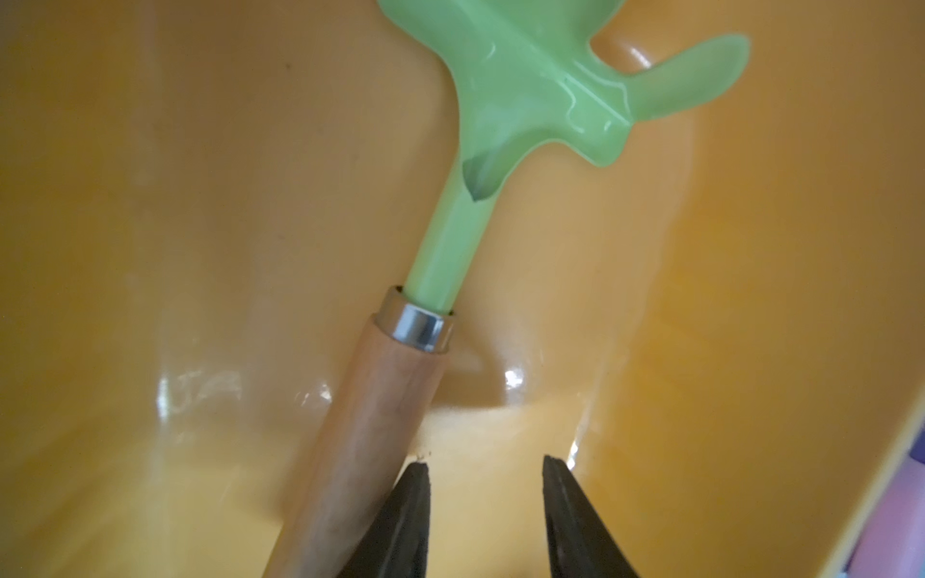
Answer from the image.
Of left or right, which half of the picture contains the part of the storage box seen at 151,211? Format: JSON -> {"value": "left"}
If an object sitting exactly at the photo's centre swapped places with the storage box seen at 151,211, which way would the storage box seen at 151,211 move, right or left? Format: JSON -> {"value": "right"}
